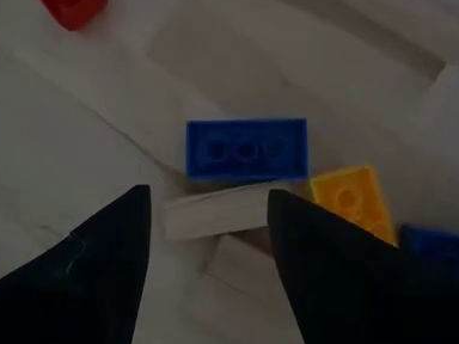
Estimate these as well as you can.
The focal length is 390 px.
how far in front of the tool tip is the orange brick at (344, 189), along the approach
85mm
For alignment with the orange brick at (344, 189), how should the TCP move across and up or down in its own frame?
right: 78mm and down: 44mm
